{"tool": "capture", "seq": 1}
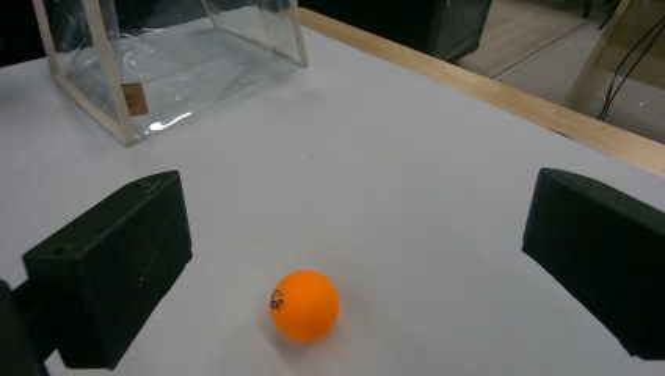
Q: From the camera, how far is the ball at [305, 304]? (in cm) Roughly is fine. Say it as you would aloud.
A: nineteen centimetres
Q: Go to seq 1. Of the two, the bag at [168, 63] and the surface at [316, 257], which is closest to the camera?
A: the surface at [316, 257]
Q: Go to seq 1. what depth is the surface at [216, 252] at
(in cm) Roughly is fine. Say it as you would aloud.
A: twenty-five centimetres
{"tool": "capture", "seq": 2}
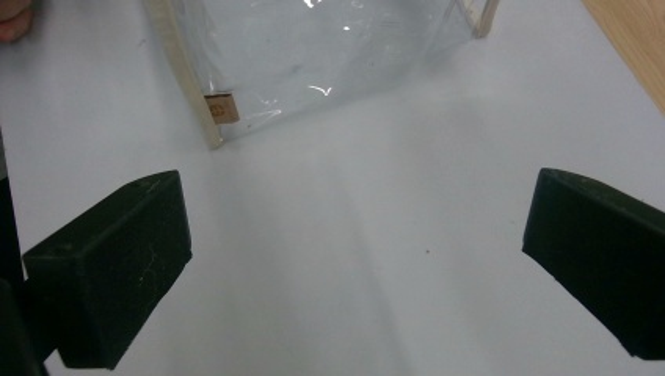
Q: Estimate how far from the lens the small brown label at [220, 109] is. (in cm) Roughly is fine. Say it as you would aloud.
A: twenty-three centimetres
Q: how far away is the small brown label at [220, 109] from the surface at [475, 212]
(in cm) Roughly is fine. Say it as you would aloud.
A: twenty centimetres
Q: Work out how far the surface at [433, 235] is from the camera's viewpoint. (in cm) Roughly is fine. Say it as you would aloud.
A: twenty-five centimetres
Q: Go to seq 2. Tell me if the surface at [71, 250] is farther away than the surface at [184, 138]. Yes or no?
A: no
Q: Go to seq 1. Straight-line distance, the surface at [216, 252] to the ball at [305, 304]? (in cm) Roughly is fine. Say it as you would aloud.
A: ten centimetres
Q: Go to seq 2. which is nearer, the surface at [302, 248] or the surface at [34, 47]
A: the surface at [302, 248]
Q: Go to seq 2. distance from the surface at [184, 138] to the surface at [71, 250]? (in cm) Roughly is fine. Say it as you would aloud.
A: twenty-four centimetres
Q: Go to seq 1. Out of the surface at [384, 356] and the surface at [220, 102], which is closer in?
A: the surface at [384, 356]
